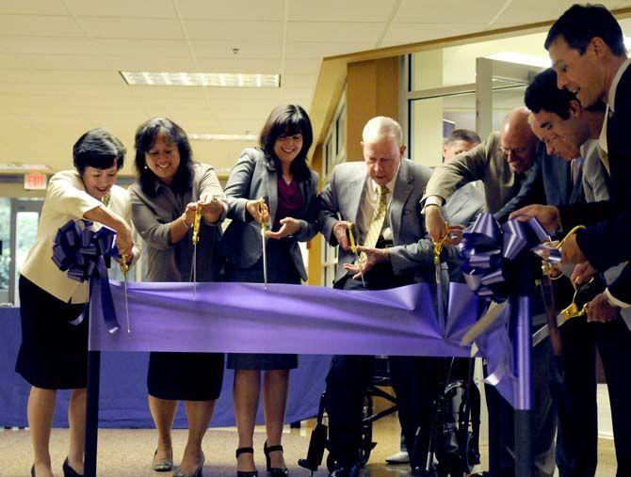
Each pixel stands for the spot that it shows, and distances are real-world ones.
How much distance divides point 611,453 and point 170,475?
7.37 feet

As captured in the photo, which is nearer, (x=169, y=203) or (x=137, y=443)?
(x=169, y=203)

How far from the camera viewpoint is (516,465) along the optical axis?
1687 millimetres

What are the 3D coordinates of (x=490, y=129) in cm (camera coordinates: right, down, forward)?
(101, -63, 488)

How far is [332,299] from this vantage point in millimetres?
2309

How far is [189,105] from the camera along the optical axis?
29.5ft

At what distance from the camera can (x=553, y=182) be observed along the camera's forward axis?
8.06 ft

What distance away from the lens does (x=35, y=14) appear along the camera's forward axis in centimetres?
573

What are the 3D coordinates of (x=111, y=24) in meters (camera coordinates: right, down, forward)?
(-1.43, -1.50, 5.94)

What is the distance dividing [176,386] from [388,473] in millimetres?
962

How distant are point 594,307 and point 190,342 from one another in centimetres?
104

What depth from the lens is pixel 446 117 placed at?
656 centimetres

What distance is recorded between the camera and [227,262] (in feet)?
10.4

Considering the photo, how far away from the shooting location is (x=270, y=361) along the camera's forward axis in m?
3.05

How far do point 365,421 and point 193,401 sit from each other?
684 millimetres

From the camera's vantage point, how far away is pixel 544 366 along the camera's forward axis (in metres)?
2.49

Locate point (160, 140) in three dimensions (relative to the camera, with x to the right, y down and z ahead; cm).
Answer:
(-56, -35, 305)

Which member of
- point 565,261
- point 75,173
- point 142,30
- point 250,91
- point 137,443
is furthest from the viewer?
point 250,91

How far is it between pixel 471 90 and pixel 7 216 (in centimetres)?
1156

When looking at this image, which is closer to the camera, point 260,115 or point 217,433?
point 217,433

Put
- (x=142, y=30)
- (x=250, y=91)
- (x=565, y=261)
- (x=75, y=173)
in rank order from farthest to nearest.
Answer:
(x=250, y=91)
(x=142, y=30)
(x=75, y=173)
(x=565, y=261)

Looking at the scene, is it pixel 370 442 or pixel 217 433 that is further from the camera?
pixel 217 433

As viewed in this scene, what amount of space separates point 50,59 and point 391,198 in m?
4.83
